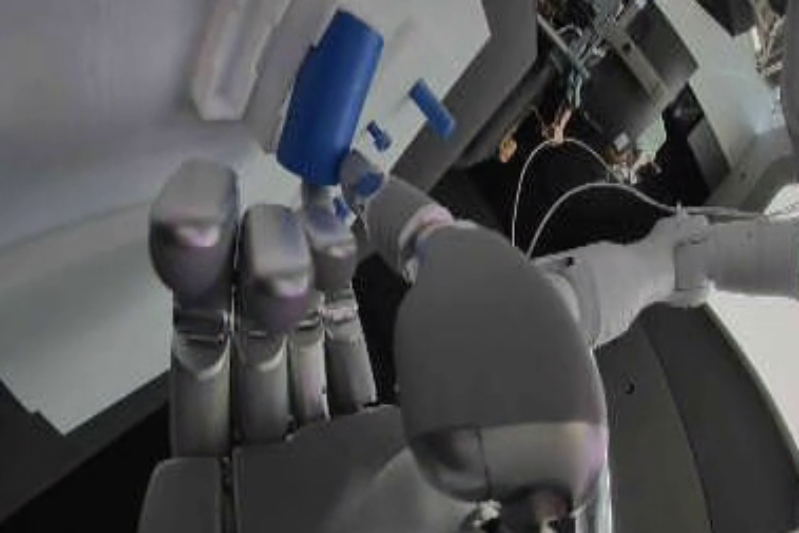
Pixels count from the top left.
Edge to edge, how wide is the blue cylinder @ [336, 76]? 1.2 inches
